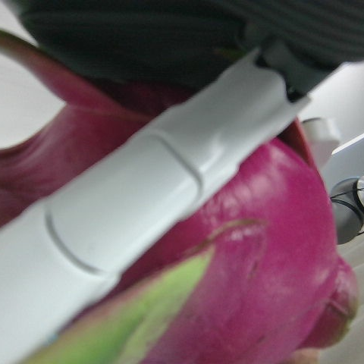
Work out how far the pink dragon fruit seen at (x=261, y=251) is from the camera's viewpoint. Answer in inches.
~3.5 inches
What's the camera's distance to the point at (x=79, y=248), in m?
~0.057 meters
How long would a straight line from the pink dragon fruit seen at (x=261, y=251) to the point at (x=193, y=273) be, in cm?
~2.0 centimeters
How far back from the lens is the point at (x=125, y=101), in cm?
~10.0 centimeters
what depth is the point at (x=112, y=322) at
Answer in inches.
~2.8 inches
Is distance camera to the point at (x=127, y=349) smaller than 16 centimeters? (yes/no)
yes
